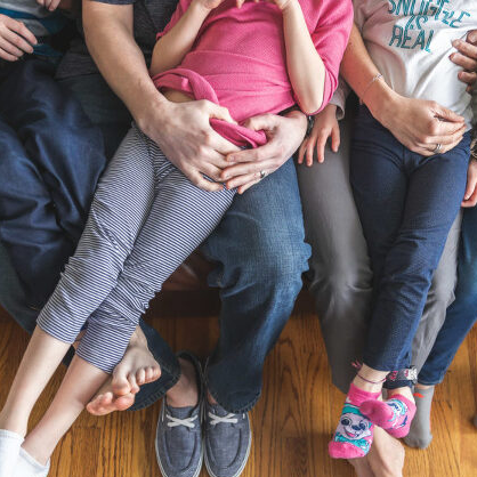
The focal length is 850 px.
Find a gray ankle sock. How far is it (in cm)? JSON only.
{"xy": [421, 419], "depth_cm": 178.2}
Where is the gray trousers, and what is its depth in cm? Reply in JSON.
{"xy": [354, 266], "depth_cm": 158.0}
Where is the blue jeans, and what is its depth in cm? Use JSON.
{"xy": [237, 272], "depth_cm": 155.0}
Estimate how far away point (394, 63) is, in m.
1.650
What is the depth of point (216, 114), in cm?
152.4
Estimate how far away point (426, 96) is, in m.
1.626
